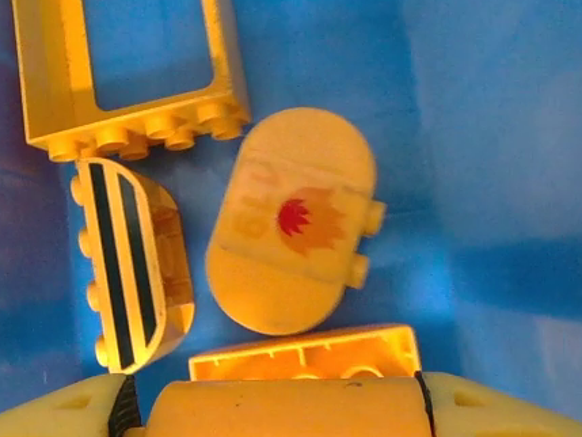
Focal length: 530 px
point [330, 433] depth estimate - 67 millimetres
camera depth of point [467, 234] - 148 millimetres
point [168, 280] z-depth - 151 millimetres
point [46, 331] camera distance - 158 millimetres
